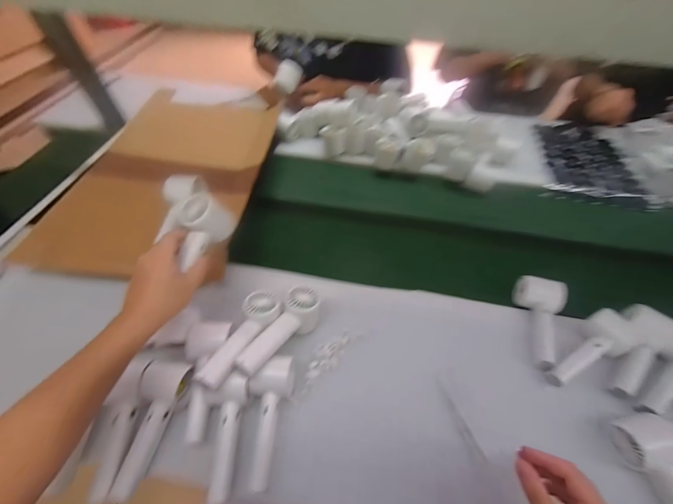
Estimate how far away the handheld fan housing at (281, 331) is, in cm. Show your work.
Opposite edges: (315, 292), (248, 377)
True span ≈ 16.5 cm
Span in the image = √((315 - 248)² + (377 - 292)²) = 108 px
Focal length ≈ 300 px
Distance from the camera = focal length · true span / span in the image = 300 · 16.5 / 108 = 45.8 cm
